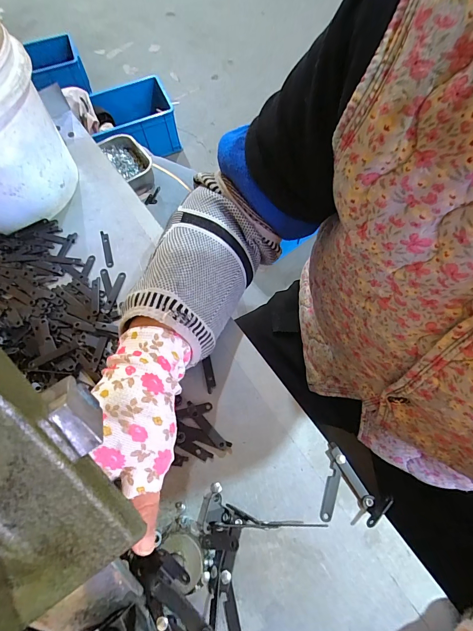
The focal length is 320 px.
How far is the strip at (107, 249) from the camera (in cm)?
39.1
